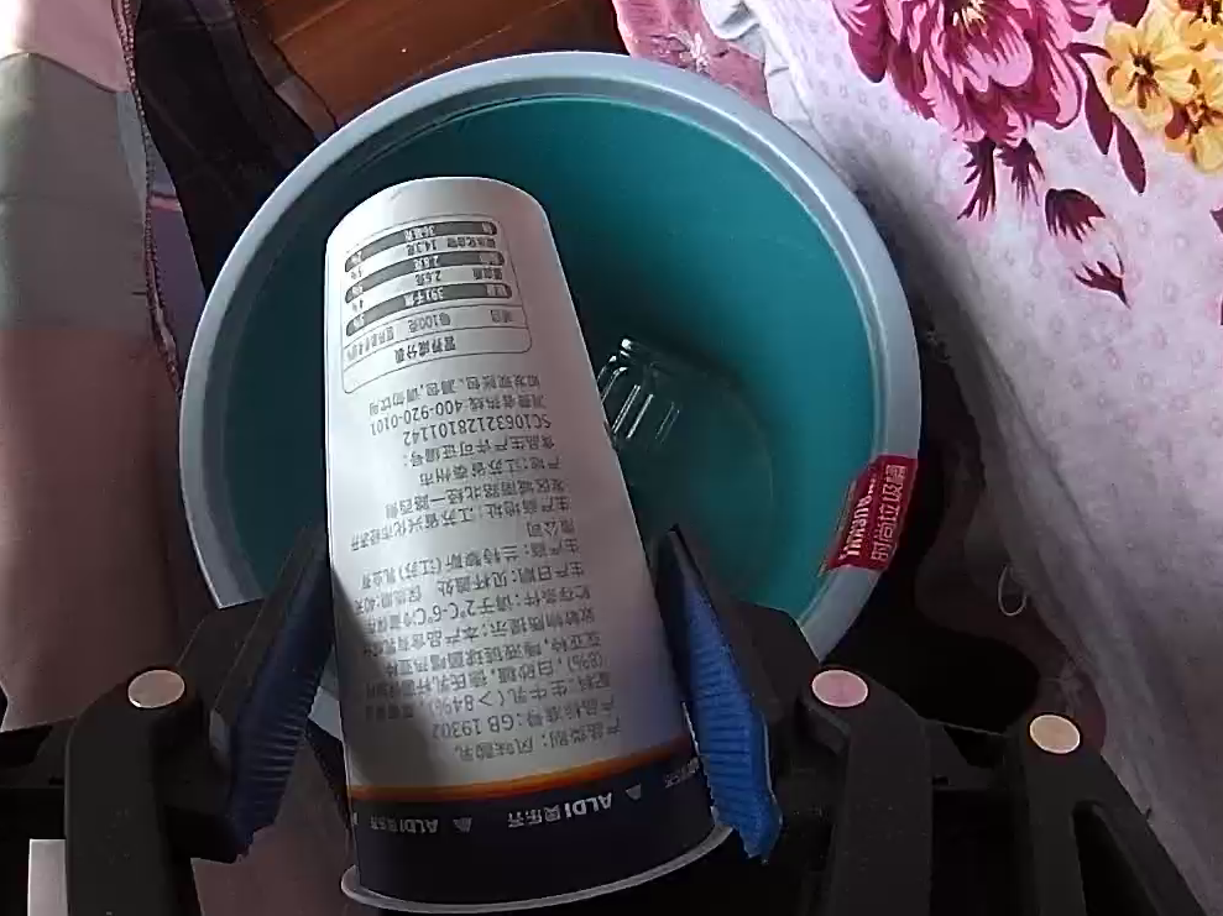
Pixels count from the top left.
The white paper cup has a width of 44 millimeters.
